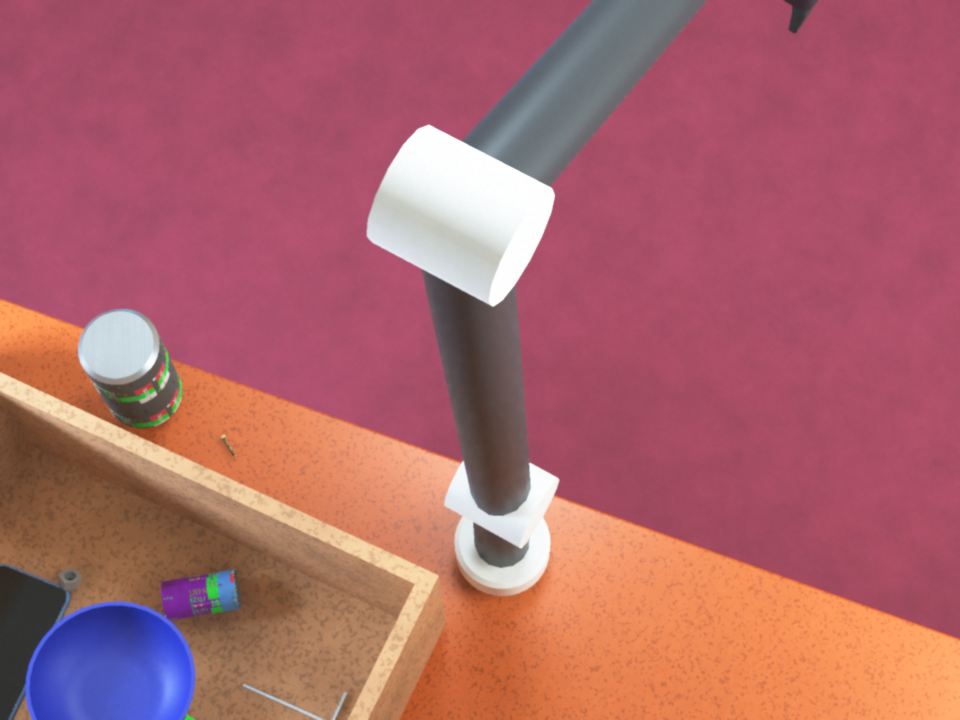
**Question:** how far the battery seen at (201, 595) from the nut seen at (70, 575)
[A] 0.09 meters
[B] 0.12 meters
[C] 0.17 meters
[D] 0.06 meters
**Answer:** B

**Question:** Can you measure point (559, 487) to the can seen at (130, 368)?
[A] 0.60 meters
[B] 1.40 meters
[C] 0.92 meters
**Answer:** C

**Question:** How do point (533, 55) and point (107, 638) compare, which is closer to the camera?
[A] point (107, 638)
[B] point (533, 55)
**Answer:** A

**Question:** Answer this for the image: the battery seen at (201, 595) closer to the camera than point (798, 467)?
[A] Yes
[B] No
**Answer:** A

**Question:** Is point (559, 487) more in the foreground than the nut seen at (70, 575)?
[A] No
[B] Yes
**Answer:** A

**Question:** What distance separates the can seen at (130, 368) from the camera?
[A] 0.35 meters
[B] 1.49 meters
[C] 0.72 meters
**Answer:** B

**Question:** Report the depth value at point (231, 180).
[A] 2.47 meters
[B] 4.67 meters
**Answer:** A

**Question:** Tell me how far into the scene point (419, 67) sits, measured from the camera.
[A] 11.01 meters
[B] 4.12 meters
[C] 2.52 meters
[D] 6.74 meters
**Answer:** C

